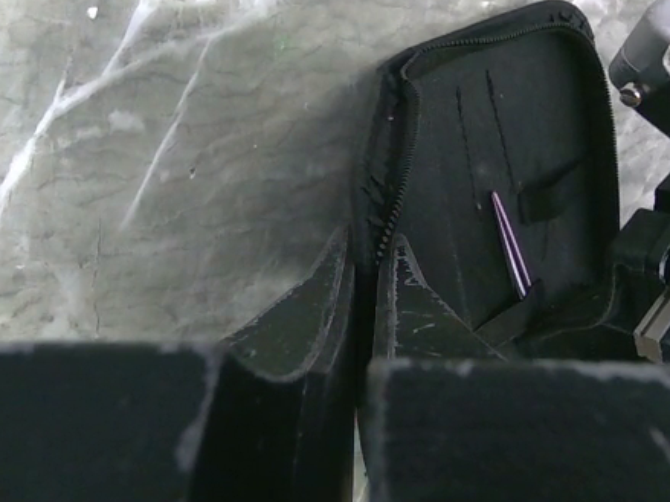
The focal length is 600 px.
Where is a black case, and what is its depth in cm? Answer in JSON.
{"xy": [496, 107], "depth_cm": 22.8}
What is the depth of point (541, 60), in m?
0.235
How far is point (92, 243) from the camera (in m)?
0.165
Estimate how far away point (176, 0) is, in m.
0.161
